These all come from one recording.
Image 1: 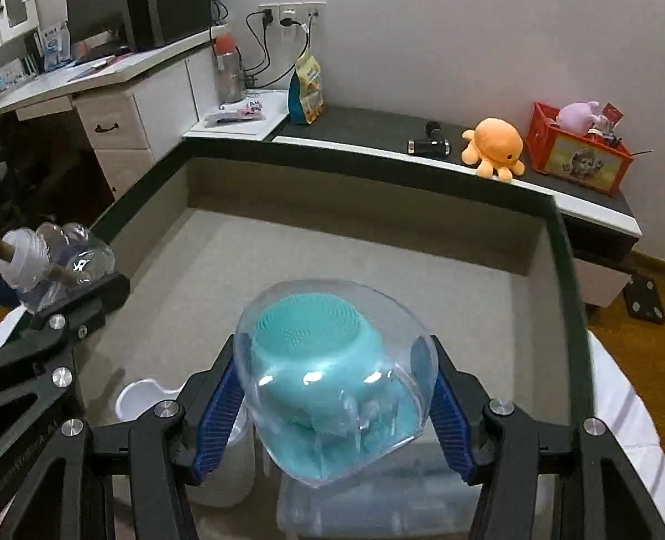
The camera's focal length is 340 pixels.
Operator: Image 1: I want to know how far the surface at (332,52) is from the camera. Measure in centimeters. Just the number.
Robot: 97.7
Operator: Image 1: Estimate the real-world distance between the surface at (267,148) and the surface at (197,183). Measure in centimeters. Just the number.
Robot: 7.1
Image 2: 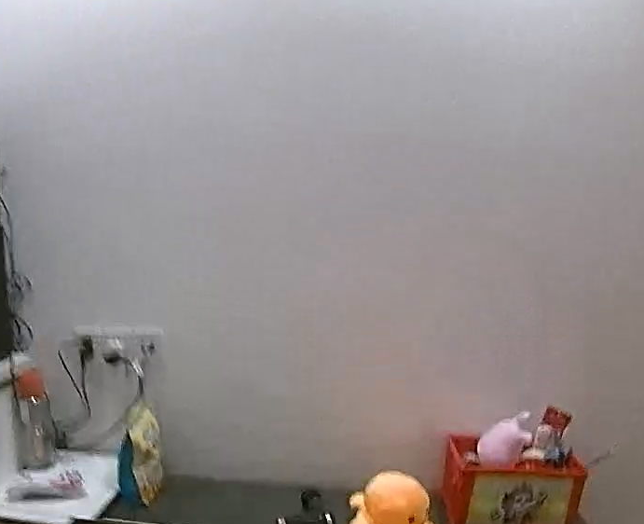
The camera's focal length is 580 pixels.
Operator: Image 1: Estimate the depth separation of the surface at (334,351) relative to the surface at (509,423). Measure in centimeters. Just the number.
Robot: 2.5
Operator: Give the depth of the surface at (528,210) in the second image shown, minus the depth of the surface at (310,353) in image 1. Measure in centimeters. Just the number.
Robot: 126.7
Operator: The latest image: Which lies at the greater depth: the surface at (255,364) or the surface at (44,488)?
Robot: surface at (255,364)
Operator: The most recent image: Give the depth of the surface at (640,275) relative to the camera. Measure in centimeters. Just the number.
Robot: 135.9
